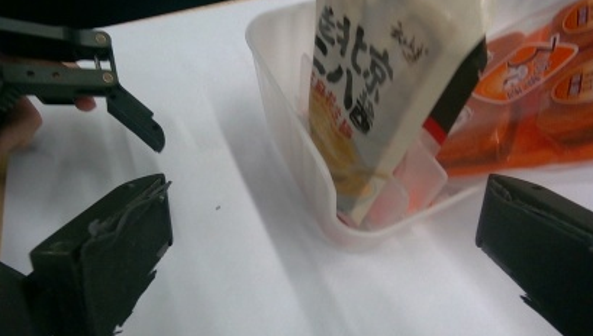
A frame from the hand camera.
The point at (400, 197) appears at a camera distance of 16.3 cm.
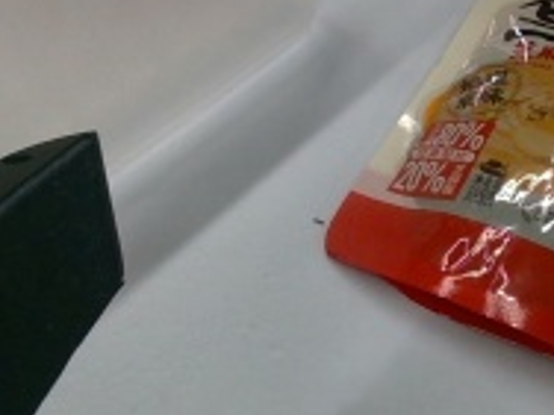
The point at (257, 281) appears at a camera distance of 18.2 cm.
